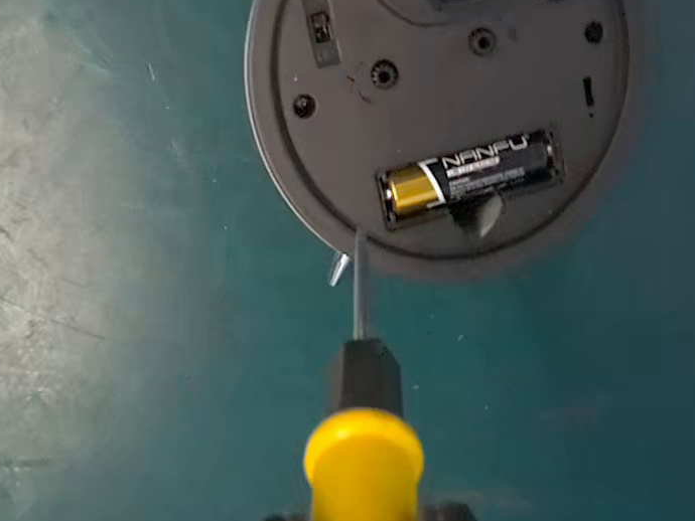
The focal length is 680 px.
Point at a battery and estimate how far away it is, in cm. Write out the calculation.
Pixel: (516, 162)
Endpoints: (380, 199), (556, 151)
Span in pixels = √((556 - 380)² + (199 - 151)²) = 182 px
Real span ≈ 5.4 cm
Depth = focal length × real span / span in pixels = 680 × 5.4 / 182 = 20.2 cm
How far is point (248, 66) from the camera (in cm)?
19.0
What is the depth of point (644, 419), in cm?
28.0
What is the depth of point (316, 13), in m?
0.189
